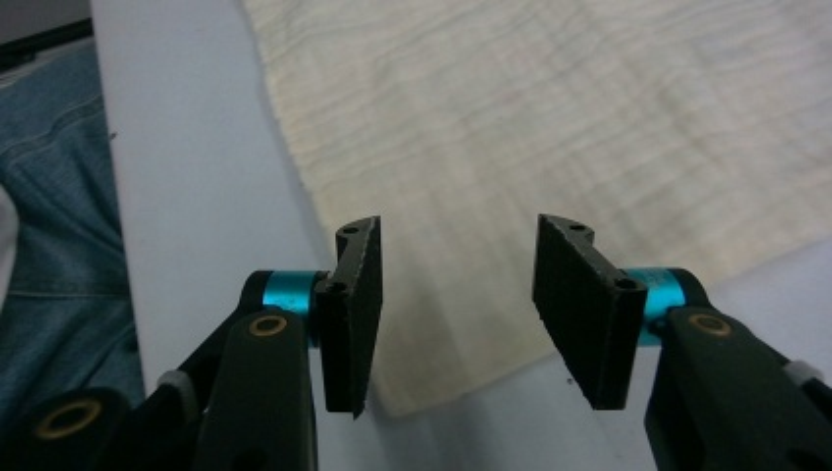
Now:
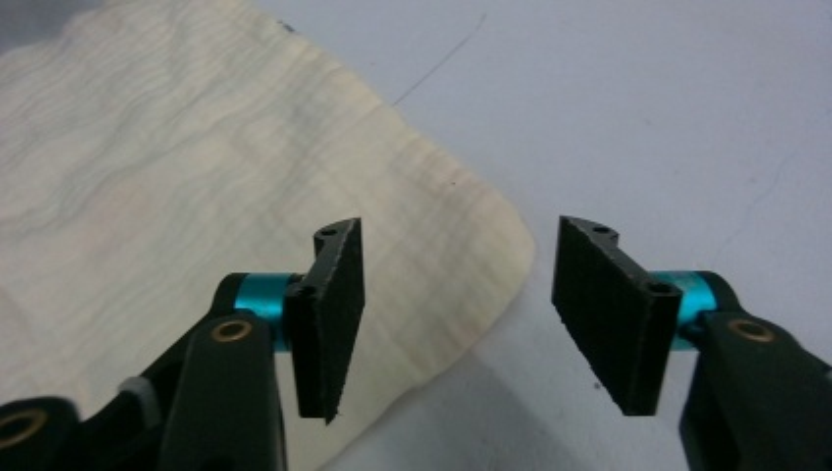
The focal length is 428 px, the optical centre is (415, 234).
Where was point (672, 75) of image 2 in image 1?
out of view
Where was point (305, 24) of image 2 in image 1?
out of view
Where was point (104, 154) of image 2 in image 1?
out of view
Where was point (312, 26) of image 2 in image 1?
out of view
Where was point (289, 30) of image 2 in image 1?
out of view
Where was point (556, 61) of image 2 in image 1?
out of view
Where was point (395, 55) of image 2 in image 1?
out of view
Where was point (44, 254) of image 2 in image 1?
out of view
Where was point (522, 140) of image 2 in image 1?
out of view
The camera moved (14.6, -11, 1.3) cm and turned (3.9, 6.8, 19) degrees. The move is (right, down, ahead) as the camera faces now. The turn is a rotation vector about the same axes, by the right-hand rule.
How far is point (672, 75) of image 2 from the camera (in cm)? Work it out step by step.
Match in image 1: out of view, so can't triangulate
Depth by eye ≈ 16.6 cm
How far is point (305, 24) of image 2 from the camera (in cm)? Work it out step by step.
Match in image 1: out of view, so can't triangulate
Depth by eye ≈ 21.5 cm
